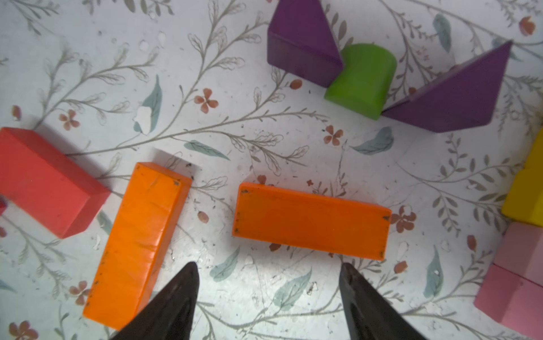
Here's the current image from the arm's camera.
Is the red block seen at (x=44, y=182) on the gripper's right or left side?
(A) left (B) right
A
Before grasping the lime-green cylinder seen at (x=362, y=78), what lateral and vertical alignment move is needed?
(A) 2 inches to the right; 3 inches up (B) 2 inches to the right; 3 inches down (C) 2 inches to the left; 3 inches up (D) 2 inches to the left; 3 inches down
A
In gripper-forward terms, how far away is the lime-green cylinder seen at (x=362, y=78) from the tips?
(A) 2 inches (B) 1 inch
A
